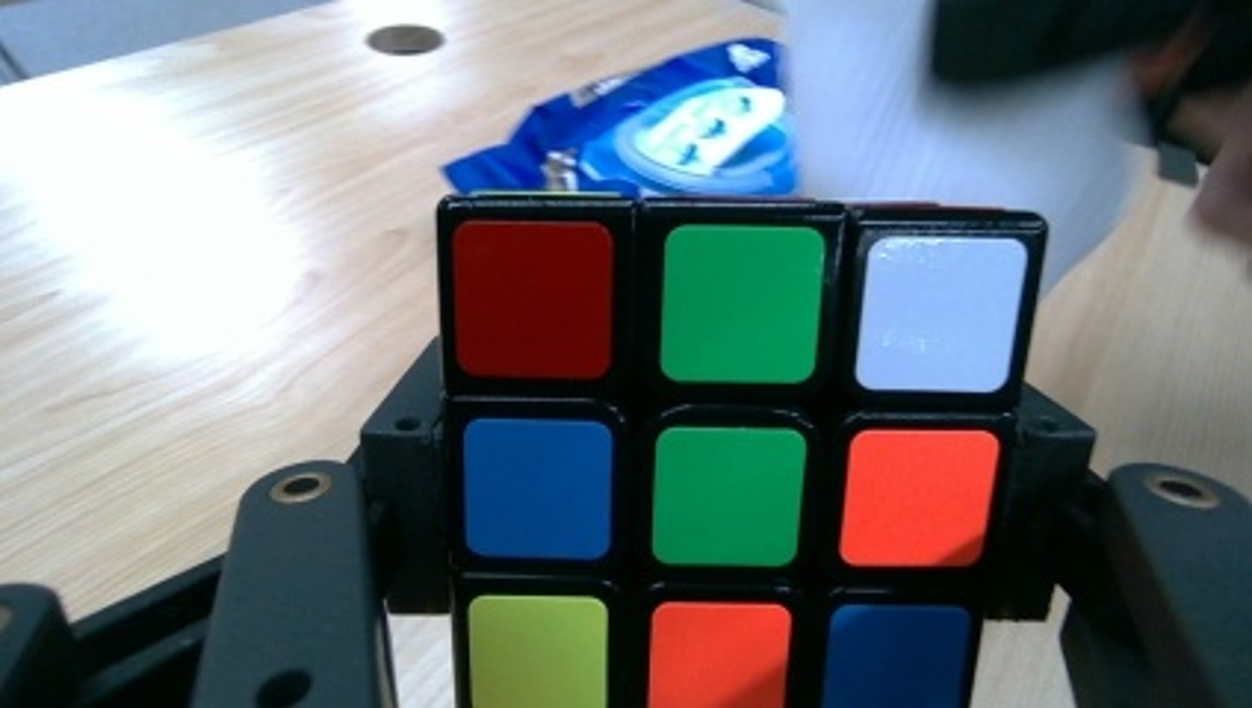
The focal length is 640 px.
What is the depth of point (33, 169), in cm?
29.5
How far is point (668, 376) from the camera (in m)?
0.07
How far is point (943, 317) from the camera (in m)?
0.07
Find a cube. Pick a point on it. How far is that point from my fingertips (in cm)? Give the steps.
Where the fingertips would meet: pixel (682, 365), depth ≈ 11.2 cm
Cube: pixel (730, 476), depth ≈ 7.1 cm
Ahead = object depth - fingertip depth = 7.1 - 11.2 = -4.1 cm
Right of the fingertips ≈ 0.2 cm
Down from the fingertips ≈ 1.2 cm
Straight-line distance = √(ahead² + right² + down²) = √((-4.1)² + 0.2² + 1.2²) = 4.3 cm
